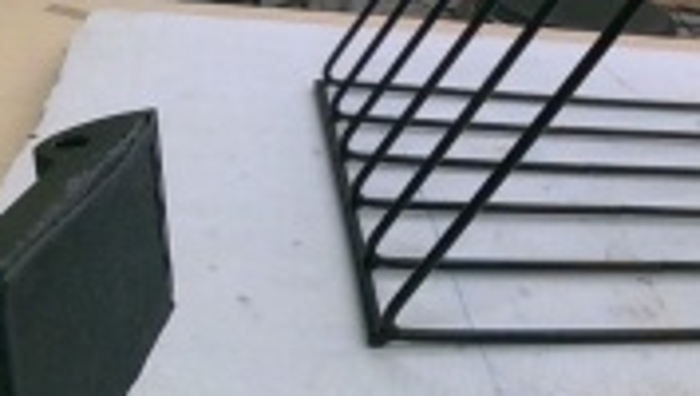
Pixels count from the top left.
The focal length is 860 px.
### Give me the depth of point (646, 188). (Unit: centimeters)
approx. 31.2 centimeters

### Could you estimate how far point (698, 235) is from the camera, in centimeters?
approx. 28.6 centimeters

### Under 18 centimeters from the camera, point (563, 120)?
no

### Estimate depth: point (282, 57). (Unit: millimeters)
approx. 385 millimeters

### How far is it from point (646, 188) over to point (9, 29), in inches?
approx. 12.0 inches

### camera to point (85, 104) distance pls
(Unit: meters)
approx. 0.328 meters

